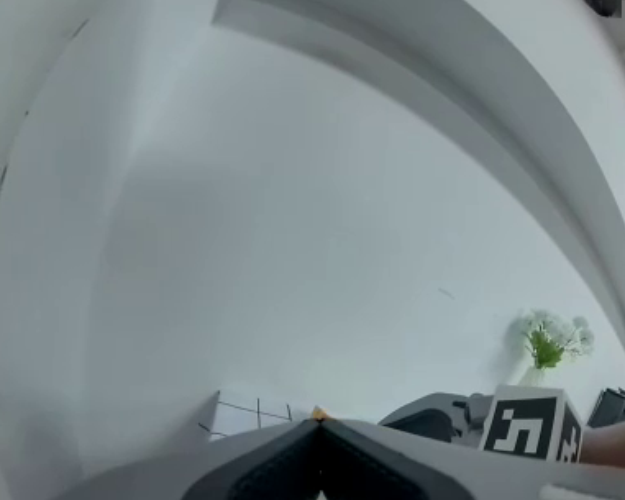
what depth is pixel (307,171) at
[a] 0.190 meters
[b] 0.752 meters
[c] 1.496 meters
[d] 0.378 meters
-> [d] 0.378 meters
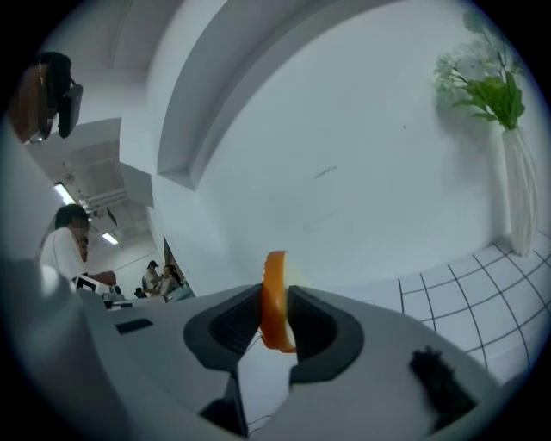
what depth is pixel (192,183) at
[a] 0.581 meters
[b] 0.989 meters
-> [a] 0.581 meters
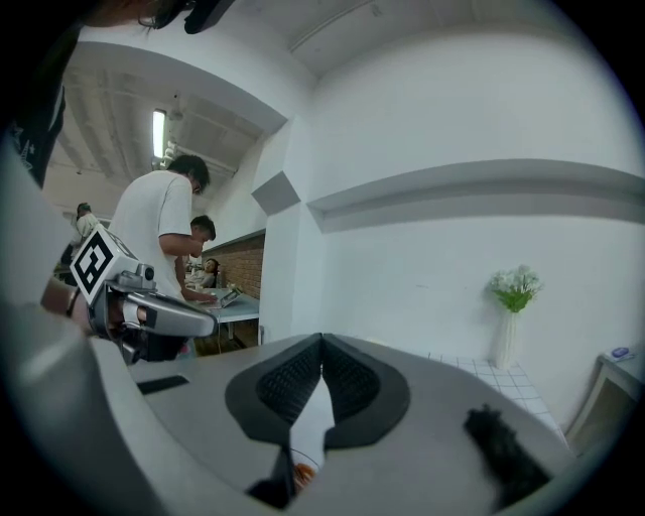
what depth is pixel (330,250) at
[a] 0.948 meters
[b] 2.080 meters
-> [a] 0.948 meters
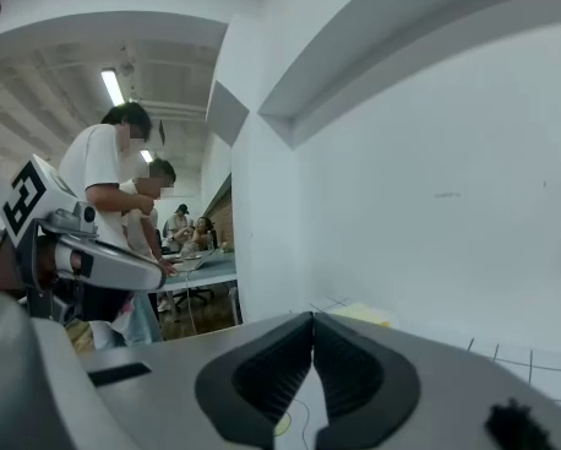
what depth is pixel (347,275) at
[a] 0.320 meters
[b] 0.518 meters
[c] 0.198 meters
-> [b] 0.518 meters
